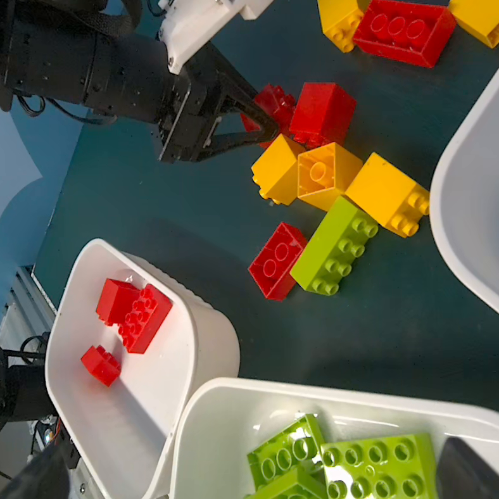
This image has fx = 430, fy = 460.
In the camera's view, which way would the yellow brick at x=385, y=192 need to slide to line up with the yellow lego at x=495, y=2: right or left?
right

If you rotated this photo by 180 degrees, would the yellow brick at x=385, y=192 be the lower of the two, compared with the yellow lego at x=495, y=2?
no

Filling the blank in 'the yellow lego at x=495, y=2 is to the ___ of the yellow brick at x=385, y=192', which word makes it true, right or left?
right

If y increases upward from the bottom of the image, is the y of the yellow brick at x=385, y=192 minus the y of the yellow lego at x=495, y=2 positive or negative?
negative

